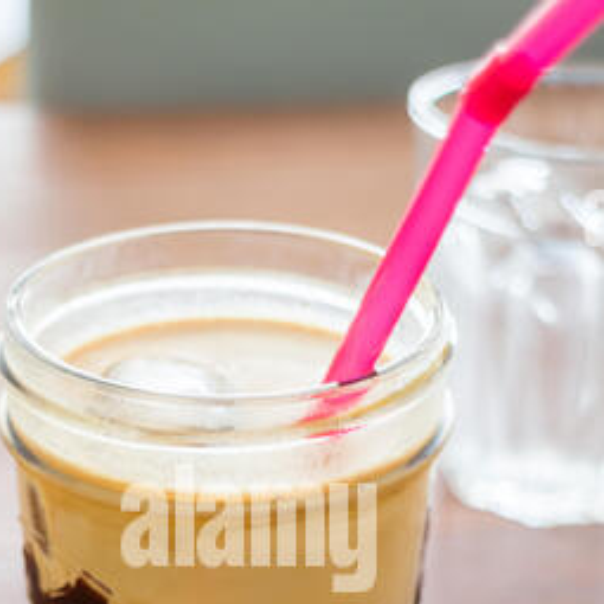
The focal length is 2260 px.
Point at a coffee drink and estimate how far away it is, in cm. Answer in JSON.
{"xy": [221, 588], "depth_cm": 37.4}
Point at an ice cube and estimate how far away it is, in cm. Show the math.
Position in the image: (181, 387)
Edge pixels: (107, 370), (228, 408)
Size in the image = sqrt((228 - 107)^2 + (408 - 370)^2) = 127 px
Real size: about 2.2 cm
Distance from the camera = focal length * real size / size in the image = 2260 * 2.2 / 127 = 39.1 cm
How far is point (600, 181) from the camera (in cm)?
50.4
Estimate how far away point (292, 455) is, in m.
0.367
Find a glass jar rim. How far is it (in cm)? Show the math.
Position in the image: (238, 396)
Edge pixels: (10, 302), (446, 325)
Size in the image = sqrt((446 - 10)^2 + (325 - 302)^2) = 437 px
Real size: about 7.3 cm
Distance from the camera = focal length * real size / size in the image = 2260 * 7.3 / 437 = 37.8 cm
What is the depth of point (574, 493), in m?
0.534
